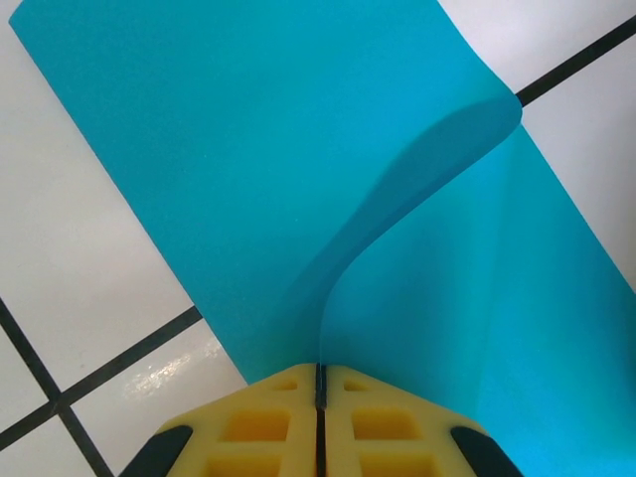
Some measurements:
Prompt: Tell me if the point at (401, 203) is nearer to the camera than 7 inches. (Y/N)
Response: Y.

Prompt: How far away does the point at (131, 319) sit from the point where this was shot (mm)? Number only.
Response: 102

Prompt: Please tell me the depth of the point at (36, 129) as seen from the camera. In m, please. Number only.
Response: 0.10

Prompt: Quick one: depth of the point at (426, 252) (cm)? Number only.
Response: 10

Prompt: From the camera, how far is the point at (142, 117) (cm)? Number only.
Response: 10

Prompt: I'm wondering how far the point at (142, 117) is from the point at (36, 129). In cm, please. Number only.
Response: 3

